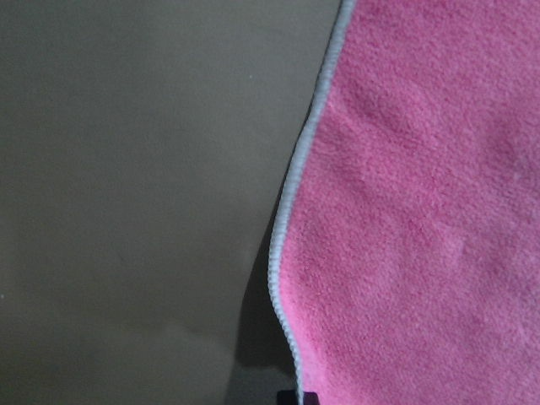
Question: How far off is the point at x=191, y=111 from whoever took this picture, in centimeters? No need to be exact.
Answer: 17 cm.

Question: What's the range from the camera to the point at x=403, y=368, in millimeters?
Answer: 187 mm.

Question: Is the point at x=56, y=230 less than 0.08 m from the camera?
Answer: No.

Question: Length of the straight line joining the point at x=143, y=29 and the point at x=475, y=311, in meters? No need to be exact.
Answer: 0.20 m.

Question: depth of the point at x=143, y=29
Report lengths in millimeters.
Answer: 168 mm.

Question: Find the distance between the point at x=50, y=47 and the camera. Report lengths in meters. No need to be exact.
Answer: 0.16 m.

